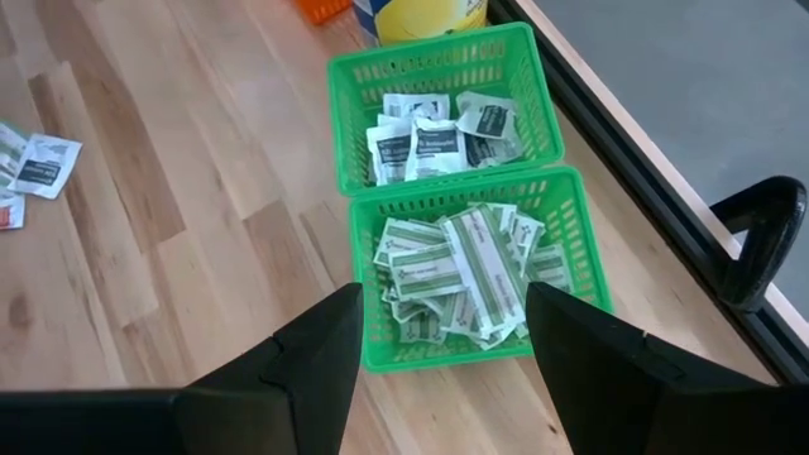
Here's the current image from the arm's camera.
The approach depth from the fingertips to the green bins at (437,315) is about 6.1 inches.
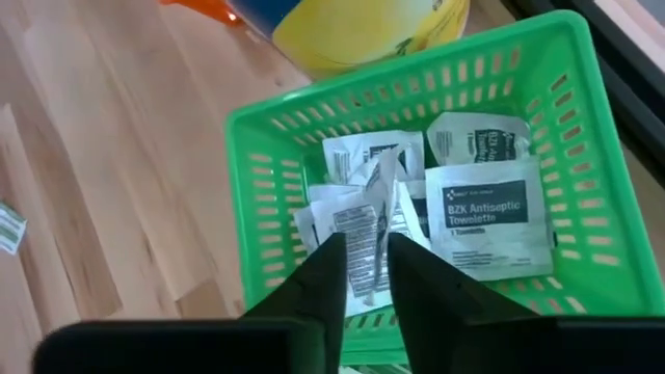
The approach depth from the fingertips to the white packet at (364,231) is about 1.6 inches.
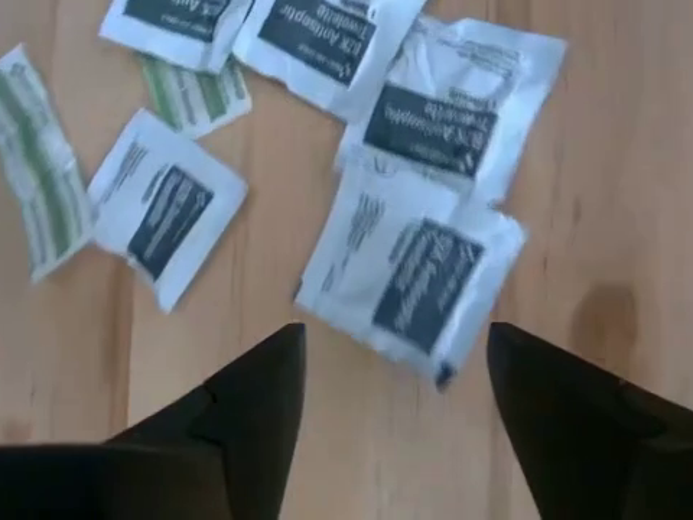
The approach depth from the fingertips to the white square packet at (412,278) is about 1.3 inches.
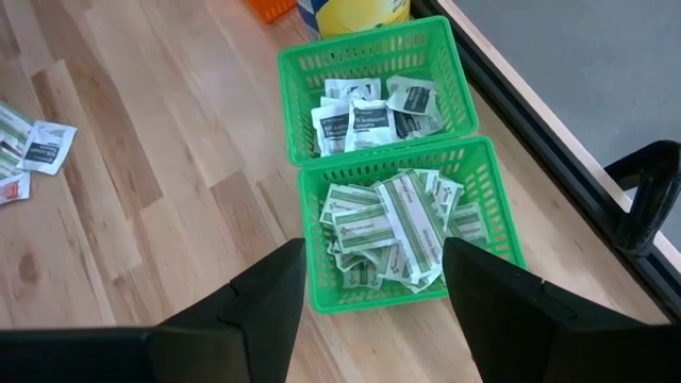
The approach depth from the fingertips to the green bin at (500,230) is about 5.2 inches.
